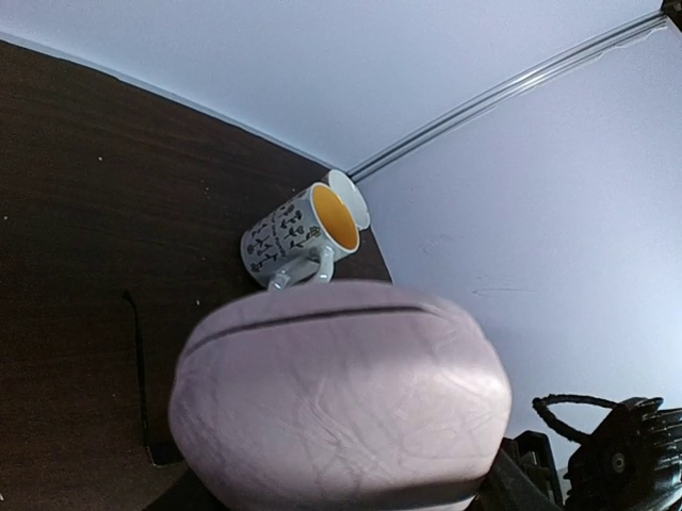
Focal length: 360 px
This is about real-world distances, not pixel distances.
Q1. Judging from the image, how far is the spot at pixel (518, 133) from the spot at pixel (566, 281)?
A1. Best guess: 348 millimeters.

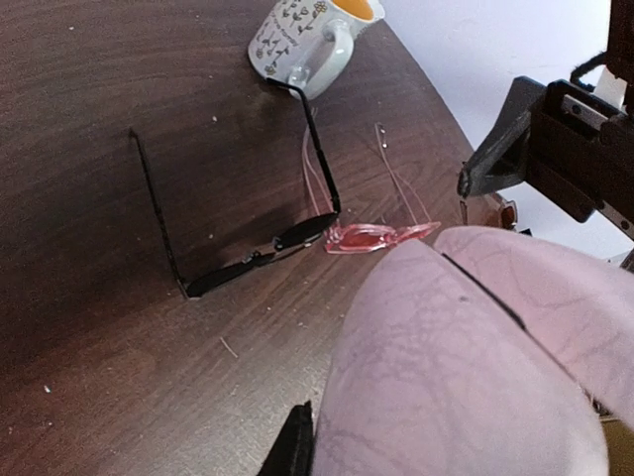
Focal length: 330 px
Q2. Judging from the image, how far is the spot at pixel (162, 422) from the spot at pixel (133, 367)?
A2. Best guess: 41 millimeters.

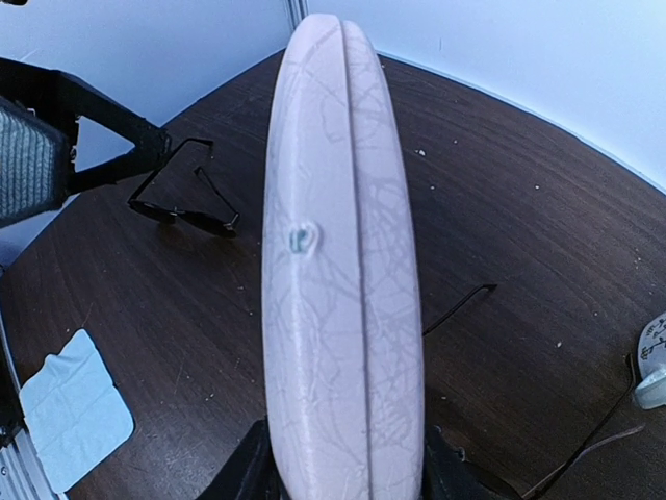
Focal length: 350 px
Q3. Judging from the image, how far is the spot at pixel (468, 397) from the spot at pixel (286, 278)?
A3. Best guess: 240 millimeters.

